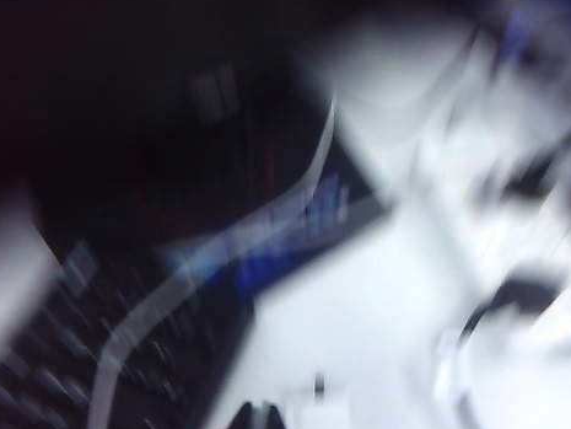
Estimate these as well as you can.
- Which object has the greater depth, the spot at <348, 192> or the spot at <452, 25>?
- The spot at <452, 25>
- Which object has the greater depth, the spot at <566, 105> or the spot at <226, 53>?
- The spot at <566, 105>
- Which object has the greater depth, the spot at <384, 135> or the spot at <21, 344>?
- The spot at <384, 135>
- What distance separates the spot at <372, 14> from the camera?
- Approx. 37.8 centimetres
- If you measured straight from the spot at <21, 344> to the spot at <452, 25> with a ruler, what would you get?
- Approx. 53.8 centimetres
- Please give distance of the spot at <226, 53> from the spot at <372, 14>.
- Approx. 11.4 centimetres
